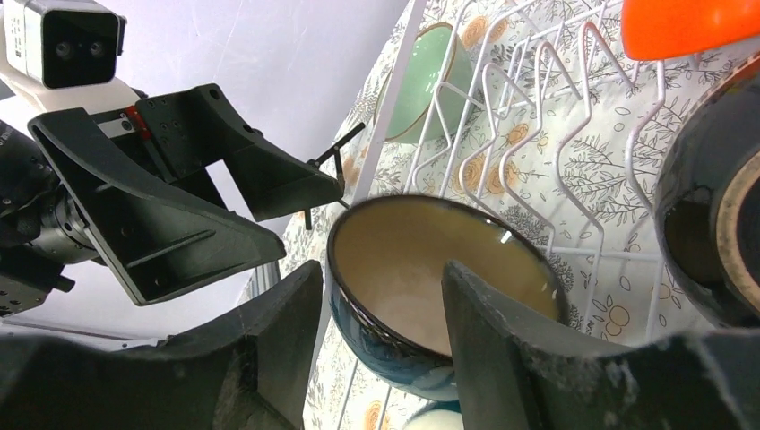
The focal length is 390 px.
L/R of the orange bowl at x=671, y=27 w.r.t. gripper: right
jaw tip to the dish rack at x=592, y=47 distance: 24.9 cm
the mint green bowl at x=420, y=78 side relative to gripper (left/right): right
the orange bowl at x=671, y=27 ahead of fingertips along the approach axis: 6.2 cm
